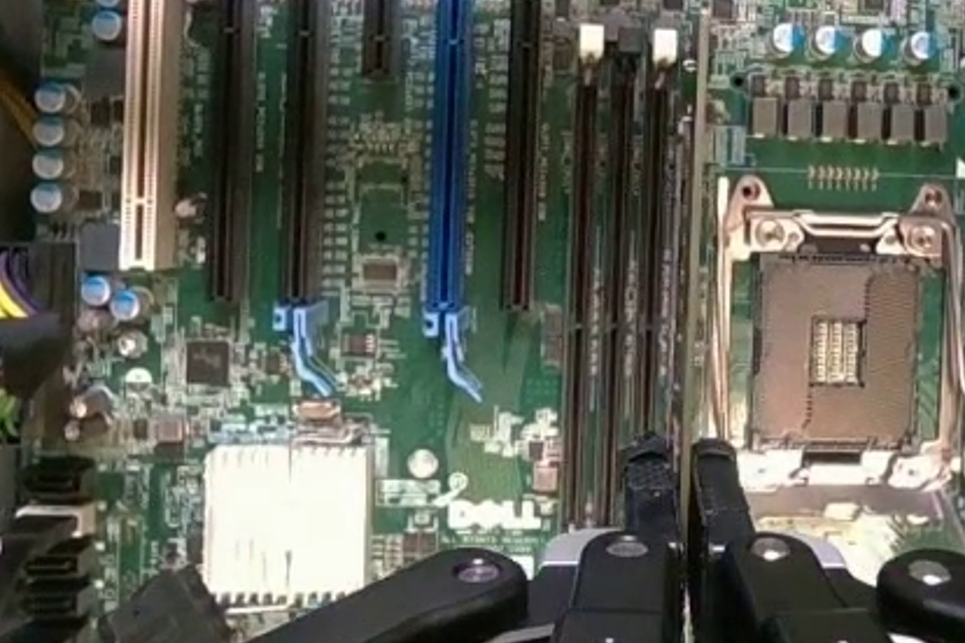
Input: depth of the finned silver heat sink
Roughly is fine. Say it as you would aloud.
Output: Twenty-five centimetres
Input: how wide the finned silver heat sink is? Roughly is fine. Say it as you would aloud.
Output: Four centimetres
Input: Along the viewing direction, how far away is the square silver-framed processor socket? Roughly is fine. Say it as you would aloud.
Output: Twenty-seven centimetres
Input: What's the z-distance of the green motherboard from the camera? Roughly is fine. Say it as you would aloud.
Output: Twenty-six centimetres
